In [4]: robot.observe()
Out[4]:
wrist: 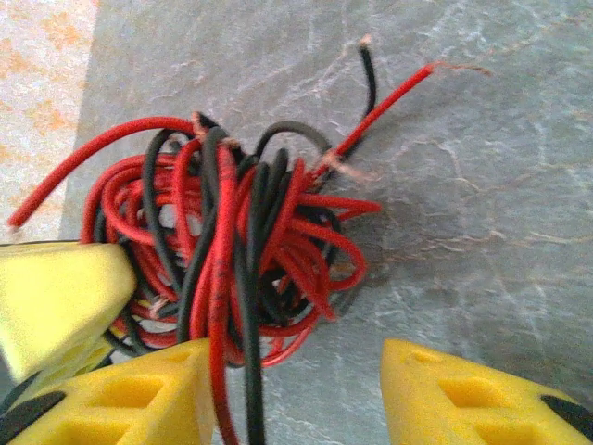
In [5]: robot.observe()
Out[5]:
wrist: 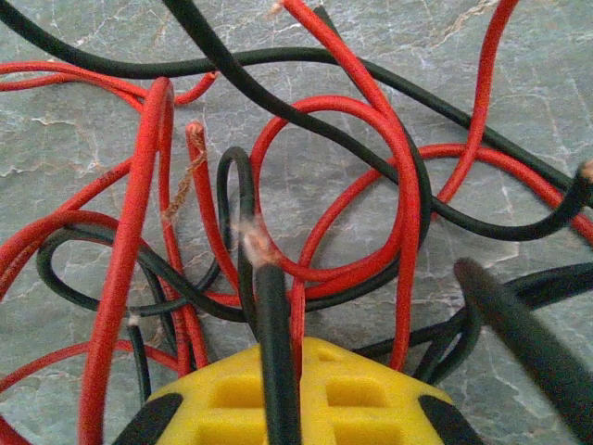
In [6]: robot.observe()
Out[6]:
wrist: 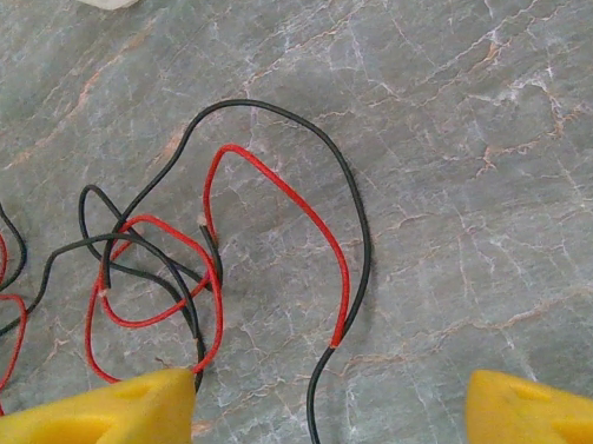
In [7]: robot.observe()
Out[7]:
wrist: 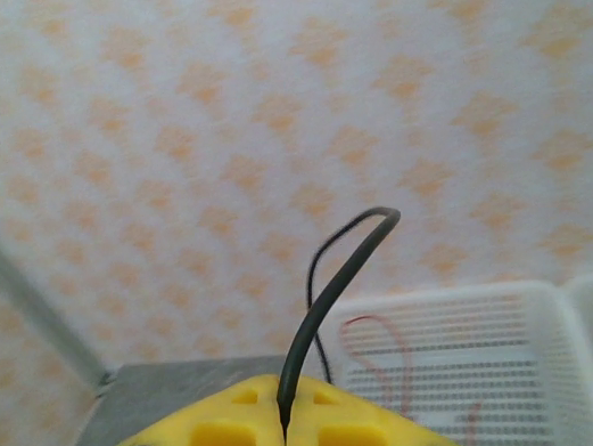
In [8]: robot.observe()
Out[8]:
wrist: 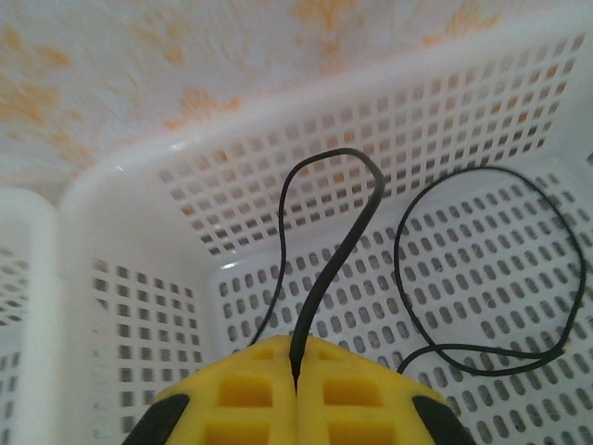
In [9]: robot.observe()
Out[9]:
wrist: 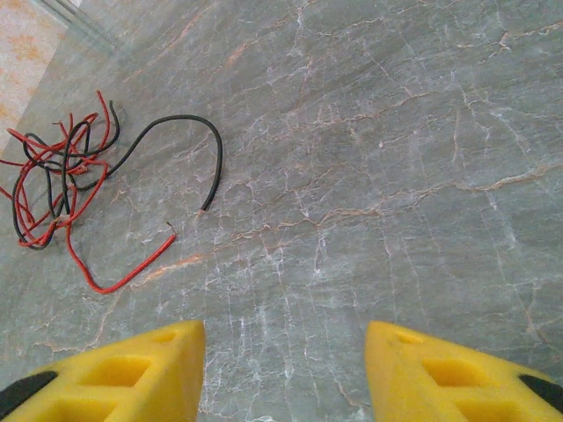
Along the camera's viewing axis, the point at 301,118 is 0.206 metres out.
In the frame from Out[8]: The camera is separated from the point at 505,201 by 0.249 metres.
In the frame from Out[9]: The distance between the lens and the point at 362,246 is 0.153 metres.
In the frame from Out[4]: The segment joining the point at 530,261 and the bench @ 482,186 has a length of 0.025 metres.
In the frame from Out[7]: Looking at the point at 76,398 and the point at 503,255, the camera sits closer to the point at 503,255.
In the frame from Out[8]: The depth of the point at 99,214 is 0.188 metres.
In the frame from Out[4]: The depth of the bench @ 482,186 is 0.110 metres.
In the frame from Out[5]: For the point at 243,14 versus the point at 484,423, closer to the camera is the point at 484,423.
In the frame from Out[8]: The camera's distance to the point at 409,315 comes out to 0.224 metres.
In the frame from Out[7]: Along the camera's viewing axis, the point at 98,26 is 0.493 metres out.
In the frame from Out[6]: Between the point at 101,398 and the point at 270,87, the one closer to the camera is the point at 101,398.
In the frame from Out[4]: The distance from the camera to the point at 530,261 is 0.099 metres.
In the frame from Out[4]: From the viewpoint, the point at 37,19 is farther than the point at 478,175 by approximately 0.452 metres.
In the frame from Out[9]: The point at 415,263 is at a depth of 0.138 metres.
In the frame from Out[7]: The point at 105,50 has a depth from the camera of 0.507 metres.
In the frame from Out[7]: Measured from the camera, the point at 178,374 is 0.811 metres away.
